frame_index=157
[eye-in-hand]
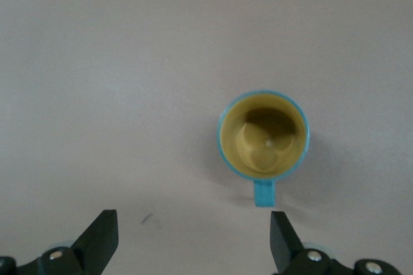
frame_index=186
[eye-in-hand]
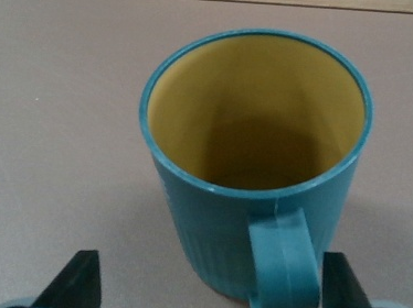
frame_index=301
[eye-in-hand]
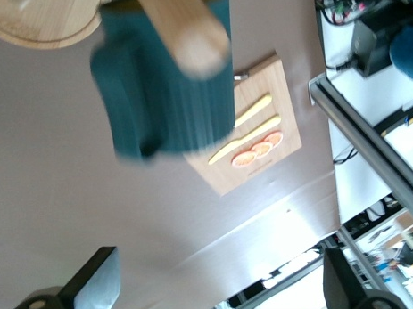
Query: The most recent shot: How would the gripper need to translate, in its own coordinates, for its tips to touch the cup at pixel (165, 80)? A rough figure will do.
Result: I'd say 29 mm left, 90 mm up and 21 mm forward.
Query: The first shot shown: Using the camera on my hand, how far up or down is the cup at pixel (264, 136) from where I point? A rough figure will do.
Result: Roughly 34 mm up.
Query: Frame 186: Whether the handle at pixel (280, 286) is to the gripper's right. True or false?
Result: True
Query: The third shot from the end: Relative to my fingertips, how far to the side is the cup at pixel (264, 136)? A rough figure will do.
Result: For the cup at pixel (264, 136): 75 mm right.
